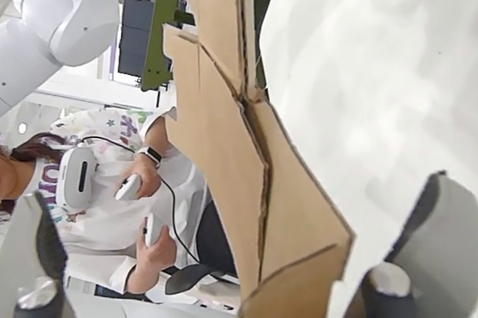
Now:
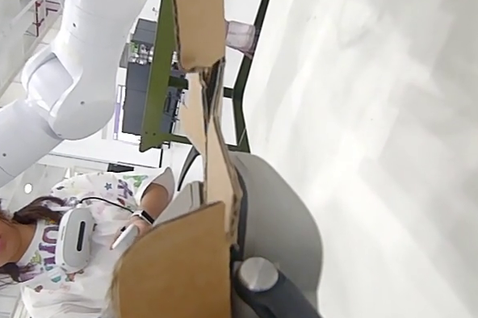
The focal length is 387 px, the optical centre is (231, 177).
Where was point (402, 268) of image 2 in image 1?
hidden
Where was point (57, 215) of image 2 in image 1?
[58, 153]
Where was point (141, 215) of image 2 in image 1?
[147, 152]
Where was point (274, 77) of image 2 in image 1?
[302, 8]
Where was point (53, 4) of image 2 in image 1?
out of view
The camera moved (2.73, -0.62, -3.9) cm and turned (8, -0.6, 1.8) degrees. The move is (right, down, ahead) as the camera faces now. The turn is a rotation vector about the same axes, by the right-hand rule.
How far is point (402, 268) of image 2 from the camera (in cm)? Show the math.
Match in image 1: hidden, so can't triangulate
Depth by eye ≈ 23.4 cm
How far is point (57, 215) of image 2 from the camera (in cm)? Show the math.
Match in image 1: (58, 153)
Lens distortion: small
With the camera's turn undone = (58, 153) rotated by (-8, 0.6, -1.8) degrees = (63, 212)
Disparity in x = 63 - 57 = 6 px, too small to triangulate
Depth by eye ≈ 98.7 cm
